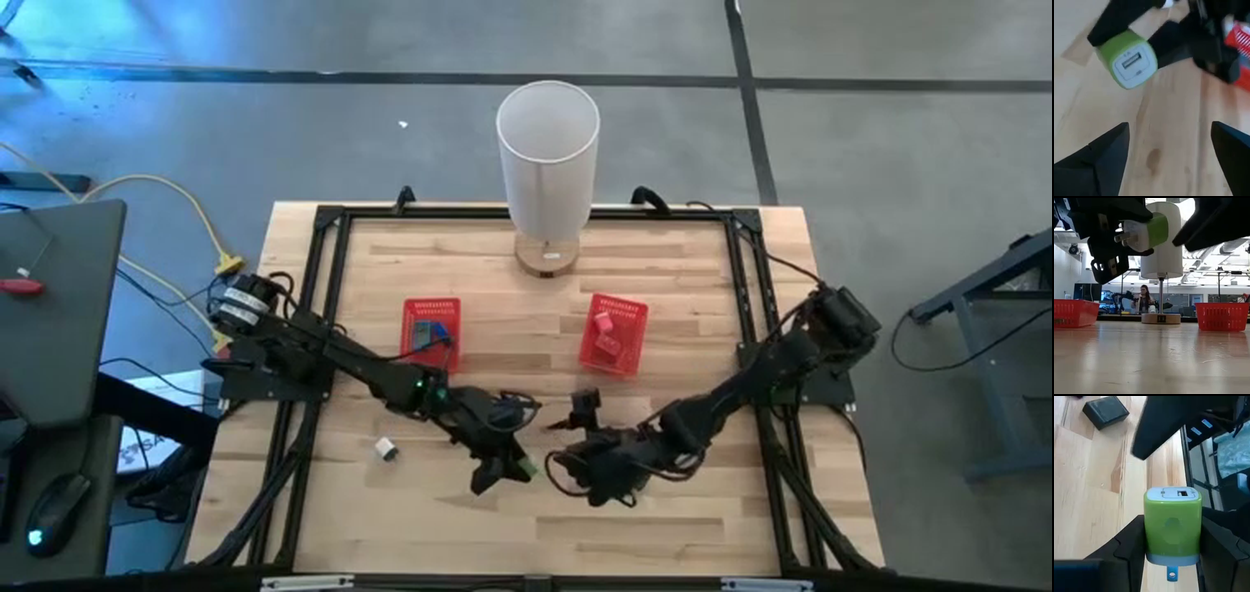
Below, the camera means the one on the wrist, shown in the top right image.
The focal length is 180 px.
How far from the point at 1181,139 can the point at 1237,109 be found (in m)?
0.147

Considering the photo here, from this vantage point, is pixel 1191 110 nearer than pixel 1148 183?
No

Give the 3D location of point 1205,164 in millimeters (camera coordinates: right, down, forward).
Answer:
(76, 94, 246)

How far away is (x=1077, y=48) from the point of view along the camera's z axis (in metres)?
0.238

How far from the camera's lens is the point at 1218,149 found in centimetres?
9.5

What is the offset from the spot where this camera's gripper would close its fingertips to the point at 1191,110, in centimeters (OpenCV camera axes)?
(4.8, 0.1, 16.8)

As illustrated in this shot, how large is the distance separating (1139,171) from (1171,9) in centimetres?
32.2

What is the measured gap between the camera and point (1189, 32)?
0.138m

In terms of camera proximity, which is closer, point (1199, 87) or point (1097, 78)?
point (1097, 78)

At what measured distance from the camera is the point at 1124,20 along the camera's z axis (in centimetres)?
10.4

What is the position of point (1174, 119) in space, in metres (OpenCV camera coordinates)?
(0.034, 0.032, 0.256)

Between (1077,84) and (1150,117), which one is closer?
(1077,84)

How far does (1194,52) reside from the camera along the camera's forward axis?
0.448 ft

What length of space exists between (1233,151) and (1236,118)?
25.9 cm

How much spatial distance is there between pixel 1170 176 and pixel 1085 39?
216 mm

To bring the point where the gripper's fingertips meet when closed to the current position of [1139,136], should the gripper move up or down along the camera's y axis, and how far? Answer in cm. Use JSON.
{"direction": "down", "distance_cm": 3.0}

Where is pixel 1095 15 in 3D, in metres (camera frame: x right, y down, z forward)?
(-0.088, -0.128, 0.275)

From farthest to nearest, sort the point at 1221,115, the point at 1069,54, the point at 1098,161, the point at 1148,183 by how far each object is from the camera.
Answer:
the point at 1221,115
the point at 1069,54
the point at 1148,183
the point at 1098,161

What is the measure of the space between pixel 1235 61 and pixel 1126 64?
101 mm

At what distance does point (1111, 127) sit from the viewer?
0.213 metres

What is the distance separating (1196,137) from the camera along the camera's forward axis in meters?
0.259

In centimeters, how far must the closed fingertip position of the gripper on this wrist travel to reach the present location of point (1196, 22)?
9.0

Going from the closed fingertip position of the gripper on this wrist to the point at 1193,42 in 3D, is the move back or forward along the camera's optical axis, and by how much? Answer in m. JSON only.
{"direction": "forward", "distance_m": 0.021}

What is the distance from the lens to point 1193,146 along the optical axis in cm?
25.0

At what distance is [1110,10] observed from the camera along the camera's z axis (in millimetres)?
108

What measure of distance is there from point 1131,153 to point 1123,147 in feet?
0.414

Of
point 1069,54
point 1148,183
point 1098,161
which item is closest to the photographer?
point 1098,161
